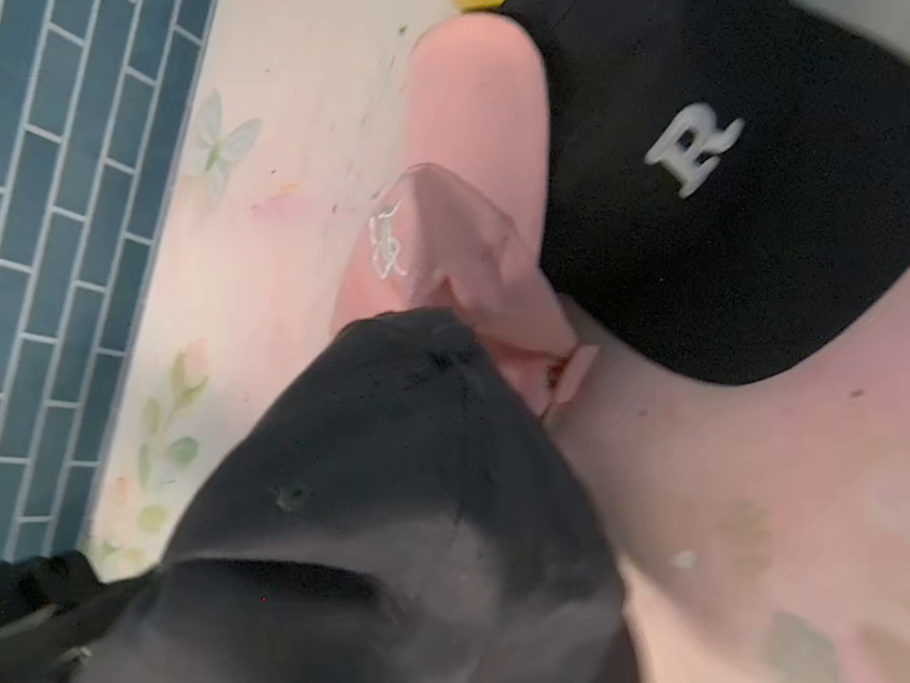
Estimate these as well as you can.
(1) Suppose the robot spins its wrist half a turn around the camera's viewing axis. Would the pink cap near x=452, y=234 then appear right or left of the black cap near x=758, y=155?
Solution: Right
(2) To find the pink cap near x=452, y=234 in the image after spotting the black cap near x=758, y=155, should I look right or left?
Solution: Left
